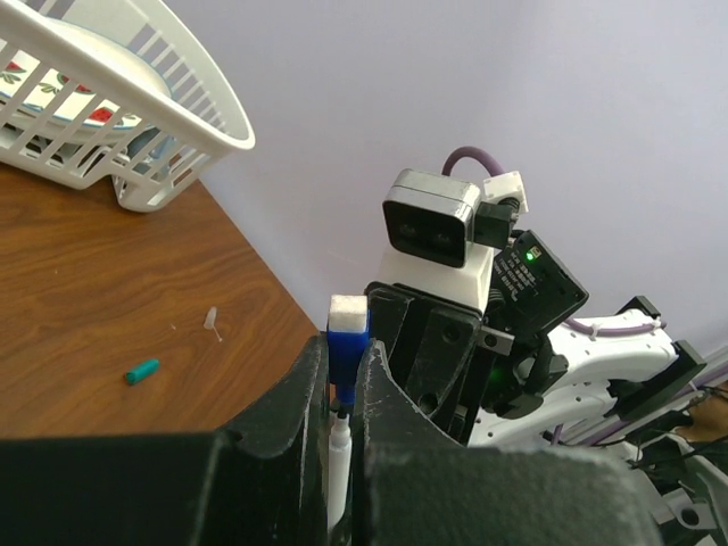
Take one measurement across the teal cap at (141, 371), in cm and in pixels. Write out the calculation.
Real size: about 3.3 cm
Endpoints: (126, 381), (158, 361)
Size in pixels = sqrt((158 - 126)^2 + (381 - 361)^2) = 38 px
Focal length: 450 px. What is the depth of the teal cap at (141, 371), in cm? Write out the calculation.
Depth = focal length * real size / size in pixels = 450 * 3.3 / 38 = 39.1 cm
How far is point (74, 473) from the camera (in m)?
0.034
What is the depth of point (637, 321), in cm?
44.6
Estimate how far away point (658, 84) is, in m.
0.618
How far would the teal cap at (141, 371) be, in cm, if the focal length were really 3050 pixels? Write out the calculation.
Depth = focal length * real size / size in pixels = 3050 * 3.3 / 38 = 264.9 cm
